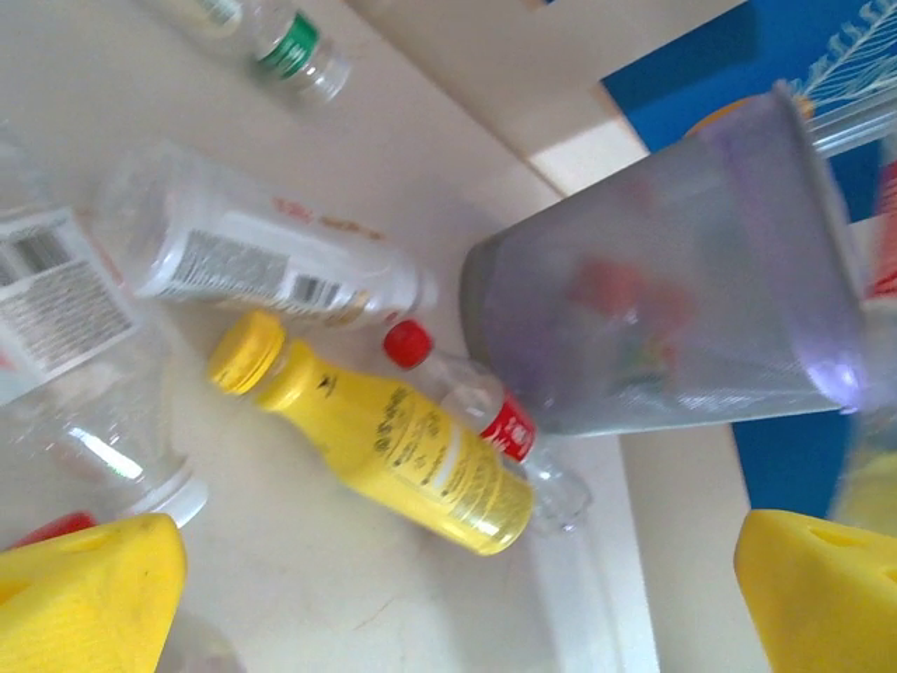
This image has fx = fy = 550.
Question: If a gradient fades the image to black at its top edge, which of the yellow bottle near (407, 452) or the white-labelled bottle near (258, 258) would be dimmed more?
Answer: The white-labelled bottle

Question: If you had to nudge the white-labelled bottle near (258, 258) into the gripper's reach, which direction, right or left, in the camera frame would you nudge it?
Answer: Right

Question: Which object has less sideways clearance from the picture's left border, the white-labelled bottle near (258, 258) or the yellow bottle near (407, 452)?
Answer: The white-labelled bottle

